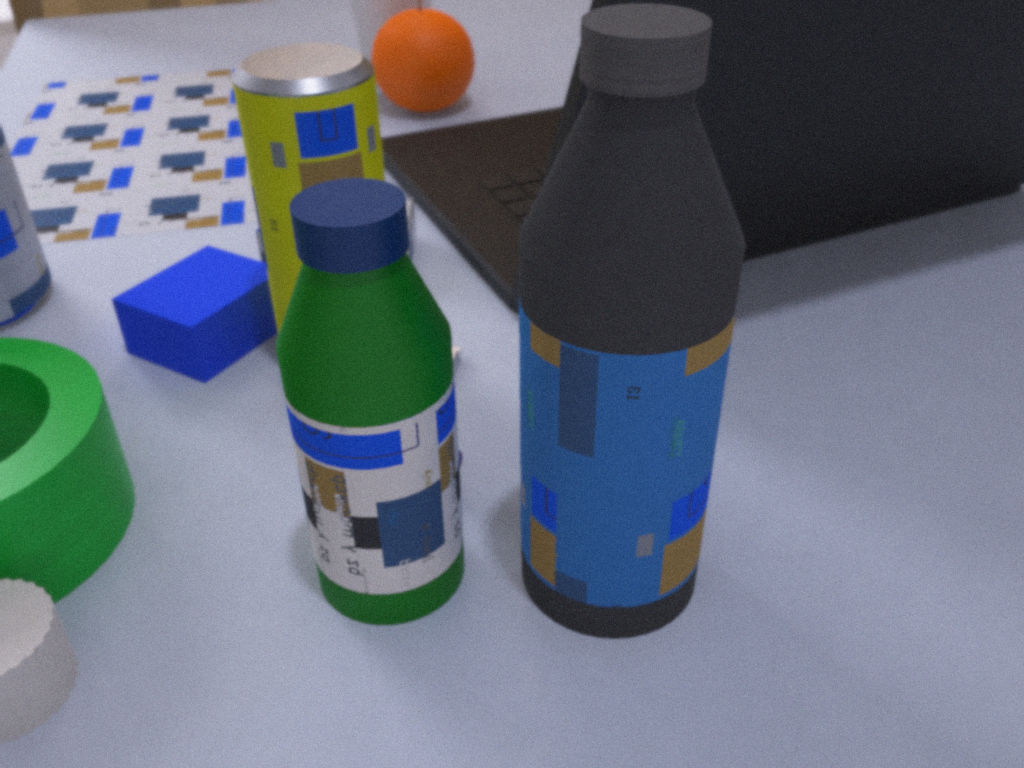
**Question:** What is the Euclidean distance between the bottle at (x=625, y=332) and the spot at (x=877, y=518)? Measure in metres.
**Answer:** 0.164

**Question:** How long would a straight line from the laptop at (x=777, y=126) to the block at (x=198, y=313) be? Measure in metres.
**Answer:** 0.262

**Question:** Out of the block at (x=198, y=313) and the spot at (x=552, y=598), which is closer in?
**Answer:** spot at (x=552, y=598)

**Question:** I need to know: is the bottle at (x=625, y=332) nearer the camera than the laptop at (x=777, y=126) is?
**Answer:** yep

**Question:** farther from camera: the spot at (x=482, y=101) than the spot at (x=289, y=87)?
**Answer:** yep

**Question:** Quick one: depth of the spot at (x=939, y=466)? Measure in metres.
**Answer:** 0.366

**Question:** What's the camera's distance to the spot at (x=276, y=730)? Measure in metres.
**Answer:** 0.275

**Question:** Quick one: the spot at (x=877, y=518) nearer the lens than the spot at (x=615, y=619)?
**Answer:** nope

